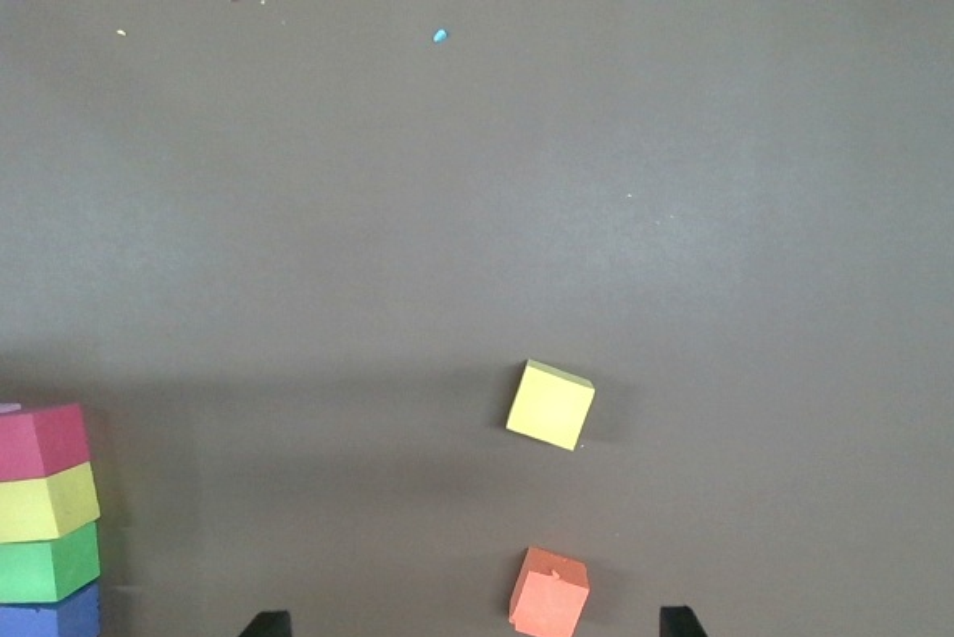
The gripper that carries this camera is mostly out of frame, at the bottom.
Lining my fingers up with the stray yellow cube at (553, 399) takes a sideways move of 44mm right.
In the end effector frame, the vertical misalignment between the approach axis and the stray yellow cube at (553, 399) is 7mm up.
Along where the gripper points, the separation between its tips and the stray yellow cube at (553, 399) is 382mm.
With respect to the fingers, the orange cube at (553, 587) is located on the right.
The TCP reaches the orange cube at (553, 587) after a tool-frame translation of 46mm right, 168mm down and 389mm forward.
